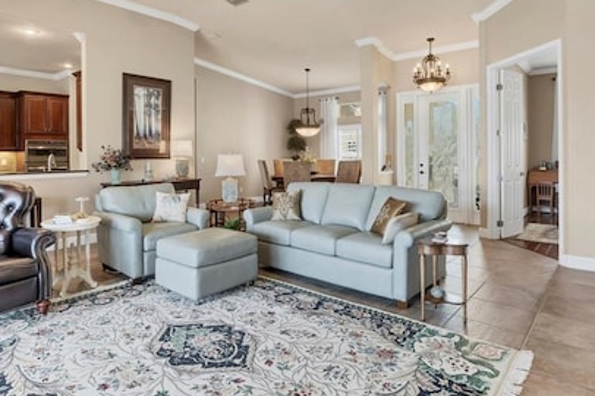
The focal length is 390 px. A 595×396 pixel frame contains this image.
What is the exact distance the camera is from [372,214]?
13.2 feet

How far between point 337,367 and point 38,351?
1874 mm

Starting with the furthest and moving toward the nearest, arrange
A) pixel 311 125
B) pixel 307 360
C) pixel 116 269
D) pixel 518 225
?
pixel 311 125 > pixel 518 225 > pixel 116 269 > pixel 307 360

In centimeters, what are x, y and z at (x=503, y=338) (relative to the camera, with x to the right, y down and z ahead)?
(139, 93, 284)

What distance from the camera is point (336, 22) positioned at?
19.1ft

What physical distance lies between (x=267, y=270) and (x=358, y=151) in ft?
22.1

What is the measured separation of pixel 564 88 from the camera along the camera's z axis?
14.1 ft

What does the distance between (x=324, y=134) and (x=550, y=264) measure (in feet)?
22.8

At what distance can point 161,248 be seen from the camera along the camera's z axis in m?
3.58

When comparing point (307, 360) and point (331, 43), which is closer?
point (307, 360)

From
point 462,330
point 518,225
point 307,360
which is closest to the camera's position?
point 307,360

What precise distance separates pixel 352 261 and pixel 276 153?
24.9 feet

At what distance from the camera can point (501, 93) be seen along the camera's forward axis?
18.4 ft

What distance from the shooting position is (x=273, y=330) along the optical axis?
2.88 meters

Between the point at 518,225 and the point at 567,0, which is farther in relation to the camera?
the point at 518,225

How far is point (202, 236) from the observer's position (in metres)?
3.56

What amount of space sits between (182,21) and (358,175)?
4.15m

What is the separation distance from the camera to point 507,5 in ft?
16.7

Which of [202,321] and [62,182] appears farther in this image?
[62,182]

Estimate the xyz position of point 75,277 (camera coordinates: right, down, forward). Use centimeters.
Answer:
(-220, 77, 394)

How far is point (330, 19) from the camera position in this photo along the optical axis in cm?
568

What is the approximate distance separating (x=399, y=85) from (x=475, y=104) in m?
1.49

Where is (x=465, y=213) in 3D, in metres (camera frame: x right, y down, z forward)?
(3.05, 0.24, 7.34)
